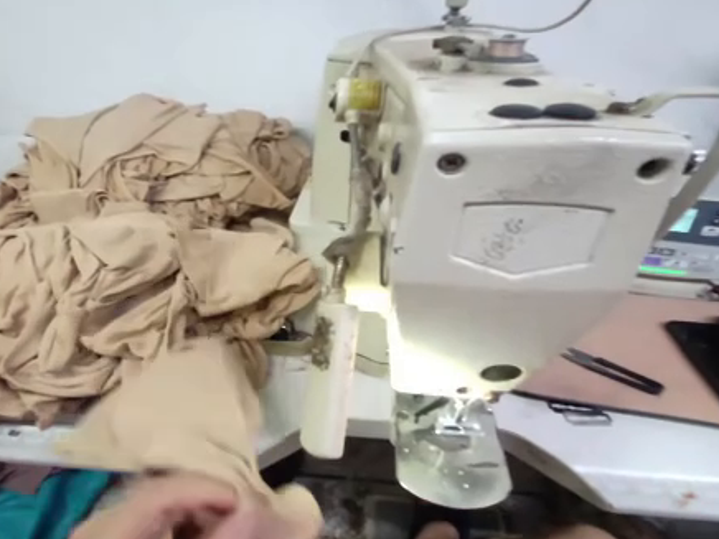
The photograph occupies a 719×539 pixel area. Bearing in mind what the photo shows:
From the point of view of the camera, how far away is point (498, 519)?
3.973 ft

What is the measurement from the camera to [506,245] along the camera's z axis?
0.642 feet

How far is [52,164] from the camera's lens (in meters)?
0.743

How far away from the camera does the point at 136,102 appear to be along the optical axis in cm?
79.7

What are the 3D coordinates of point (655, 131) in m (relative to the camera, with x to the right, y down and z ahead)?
(0.090, -0.057, 0.173)

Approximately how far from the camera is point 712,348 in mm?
1080

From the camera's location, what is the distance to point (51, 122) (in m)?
0.784

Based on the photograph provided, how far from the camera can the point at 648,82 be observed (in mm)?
830

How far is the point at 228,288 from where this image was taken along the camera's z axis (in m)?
0.563

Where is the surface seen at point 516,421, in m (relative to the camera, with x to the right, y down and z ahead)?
(0.156, 0.206, 0.548)

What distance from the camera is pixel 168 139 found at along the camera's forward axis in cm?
74.5

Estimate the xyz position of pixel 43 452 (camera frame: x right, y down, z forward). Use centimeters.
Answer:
(-31.2, 23.9, 47.9)
